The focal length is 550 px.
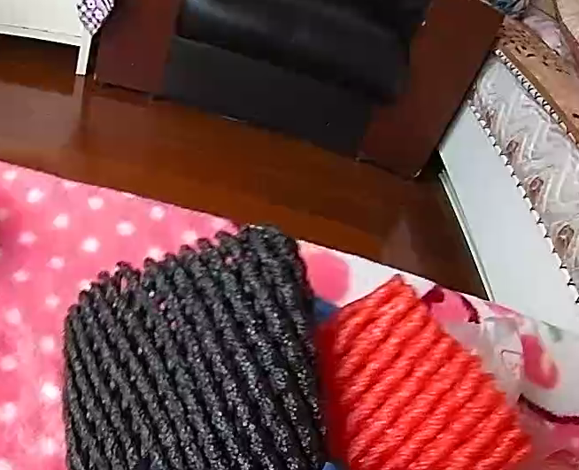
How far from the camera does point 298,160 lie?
138.1 cm

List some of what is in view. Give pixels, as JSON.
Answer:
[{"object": "black foam net", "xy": [192, 410]}]

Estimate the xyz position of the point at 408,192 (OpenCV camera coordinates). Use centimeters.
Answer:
(32.2, -12.1, 145.9)

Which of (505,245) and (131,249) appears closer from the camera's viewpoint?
(131,249)

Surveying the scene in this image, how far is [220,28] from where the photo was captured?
1.224 m

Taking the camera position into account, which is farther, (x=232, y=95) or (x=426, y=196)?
(x=426, y=196)

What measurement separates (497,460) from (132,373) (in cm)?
9.8

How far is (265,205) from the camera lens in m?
1.198

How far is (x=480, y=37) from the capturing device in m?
1.232

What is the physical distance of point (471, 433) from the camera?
125 mm

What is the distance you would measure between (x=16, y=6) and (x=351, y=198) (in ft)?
3.375

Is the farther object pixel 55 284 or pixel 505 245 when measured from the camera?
pixel 505 245

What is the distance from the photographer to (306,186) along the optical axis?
1308mm

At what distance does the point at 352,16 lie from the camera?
129.6cm

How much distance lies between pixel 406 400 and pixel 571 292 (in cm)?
81.6

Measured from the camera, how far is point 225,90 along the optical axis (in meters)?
1.339

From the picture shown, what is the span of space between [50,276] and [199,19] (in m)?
1.136

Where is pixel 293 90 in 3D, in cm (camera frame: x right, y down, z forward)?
(1.4, -36.3, 133.5)
